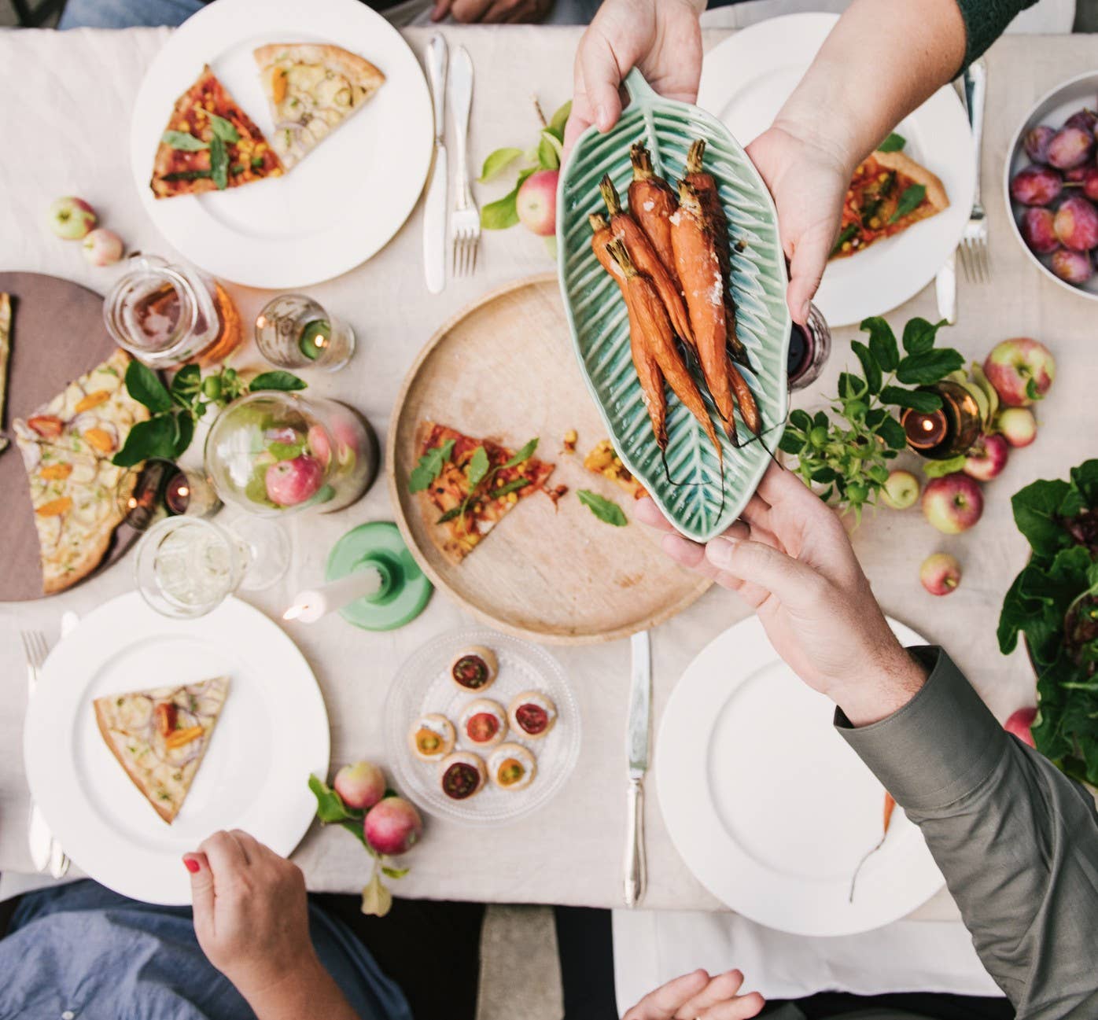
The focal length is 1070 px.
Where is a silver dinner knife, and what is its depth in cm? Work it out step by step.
Position in the image: (638, 764)
Edges: (631, 905), (642, 631)
Apparent size = √((642 - 631)² + (905 - 631)²) = 274 px
Physical size ≈ 24.0 cm
Depth = focal length · physical size / apparent size = 1070 · 24.0 / 274 = 93.7 cm
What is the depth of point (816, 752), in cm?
93.2
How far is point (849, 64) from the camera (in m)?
0.84
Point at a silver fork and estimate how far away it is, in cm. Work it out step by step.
Position in the image: (36, 821)
Edges: (32, 631), (54, 876)
Apparent size = √((54 - 32)² + (876 - 631)²) = 246 px
Physical size ≈ 22.4 cm
Depth = focal length · physical size / apparent size = 1070 · 22.4 / 246 = 97.4 cm
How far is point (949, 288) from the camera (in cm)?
92.8
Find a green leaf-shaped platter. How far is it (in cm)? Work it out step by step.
Position in the image: (613, 325)
Edges: (635, 71), (709, 539)
Apparent size = √((709 - 635)² + (539 - 71)²) = 474 px
Physical size ≈ 35.2 cm
Depth = focal length · physical size / apparent size = 1070 · 35.2 / 474 = 79.5 cm
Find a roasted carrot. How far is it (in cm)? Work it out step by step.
Position in the image: (704, 300)
Edges: (682, 182), (732, 440)
Apparent size = √((732 - 682)² + (440 - 182)²) = 263 px
Physical size ≈ 19.1 cm
Depth = focal length · physical size / apparent size = 1070 · 19.1 / 263 = 77.7 cm
